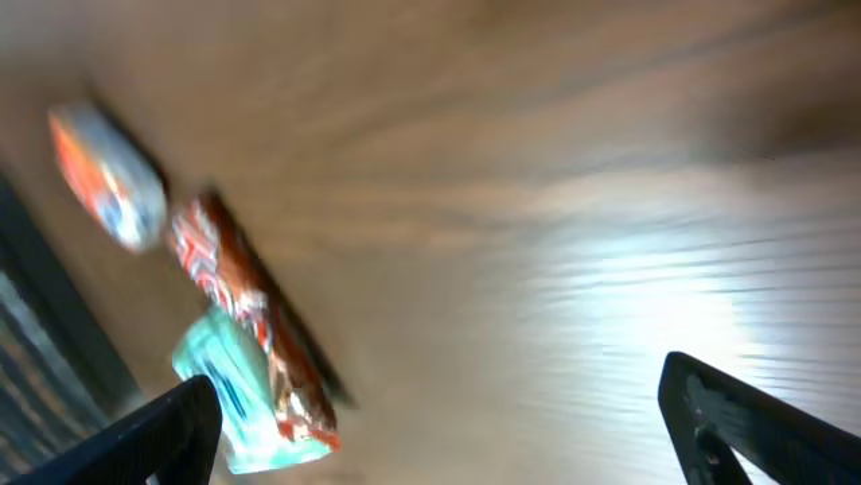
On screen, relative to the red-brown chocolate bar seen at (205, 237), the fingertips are lower.
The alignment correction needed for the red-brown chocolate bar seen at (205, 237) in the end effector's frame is 0.13 m to the left and 0.03 m down.
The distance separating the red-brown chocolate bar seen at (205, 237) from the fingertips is 0.20 m.
